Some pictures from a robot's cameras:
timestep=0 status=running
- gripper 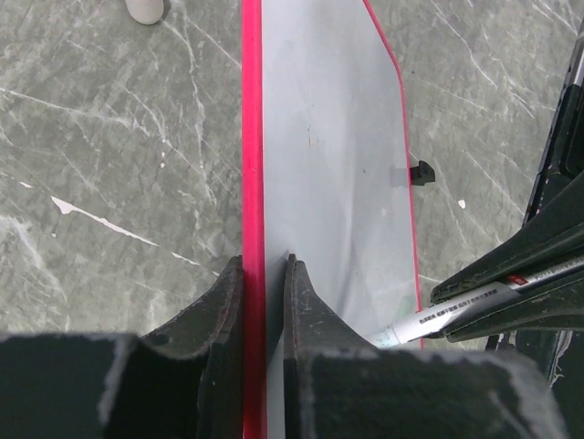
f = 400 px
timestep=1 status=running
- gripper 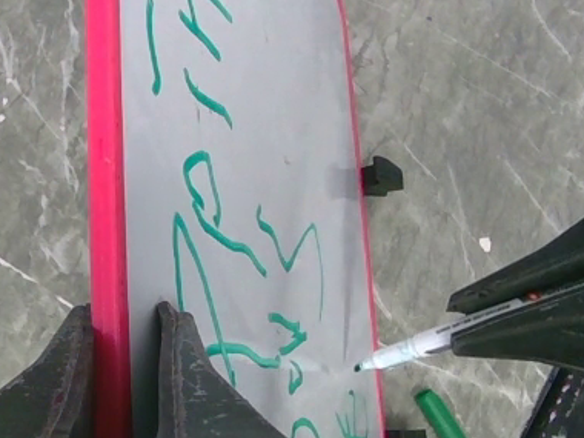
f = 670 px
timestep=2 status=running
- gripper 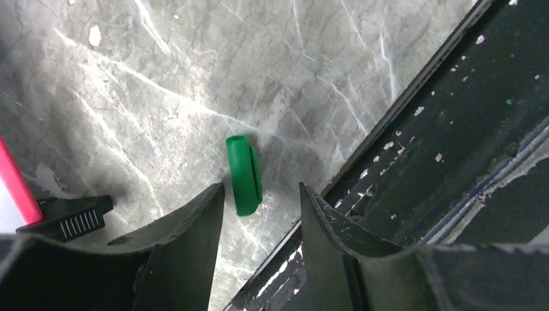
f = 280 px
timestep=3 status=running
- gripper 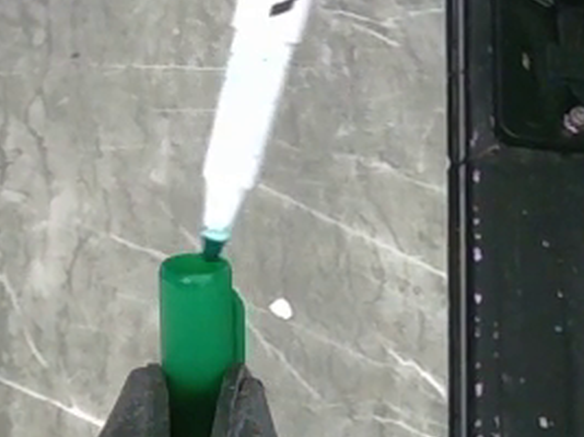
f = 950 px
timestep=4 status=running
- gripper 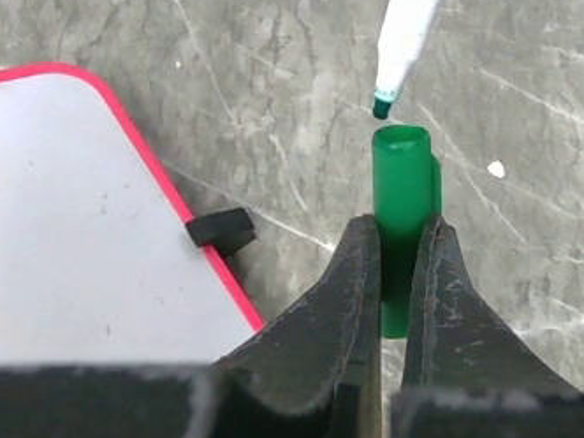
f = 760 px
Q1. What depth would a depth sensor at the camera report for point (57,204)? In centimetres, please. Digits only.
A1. 35.2

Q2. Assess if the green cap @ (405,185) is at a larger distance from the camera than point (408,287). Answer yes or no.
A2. yes

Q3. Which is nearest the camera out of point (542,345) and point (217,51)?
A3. point (542,345)

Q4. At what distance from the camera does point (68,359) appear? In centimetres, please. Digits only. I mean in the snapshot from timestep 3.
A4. 38.2

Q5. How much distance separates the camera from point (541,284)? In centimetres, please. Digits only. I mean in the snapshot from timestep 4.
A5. 37.2

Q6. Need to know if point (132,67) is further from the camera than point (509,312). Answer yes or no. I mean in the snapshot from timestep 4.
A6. yes

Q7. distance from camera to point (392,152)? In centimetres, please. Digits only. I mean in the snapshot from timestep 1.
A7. 43.6

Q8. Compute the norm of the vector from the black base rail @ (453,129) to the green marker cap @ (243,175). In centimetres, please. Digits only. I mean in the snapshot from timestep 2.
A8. 11.1

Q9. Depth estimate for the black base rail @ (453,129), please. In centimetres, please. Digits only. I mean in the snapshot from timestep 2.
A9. 14.4

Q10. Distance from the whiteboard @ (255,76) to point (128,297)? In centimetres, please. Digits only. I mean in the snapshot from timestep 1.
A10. 12.2

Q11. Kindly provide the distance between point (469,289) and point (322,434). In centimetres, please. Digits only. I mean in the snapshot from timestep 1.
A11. 7.6

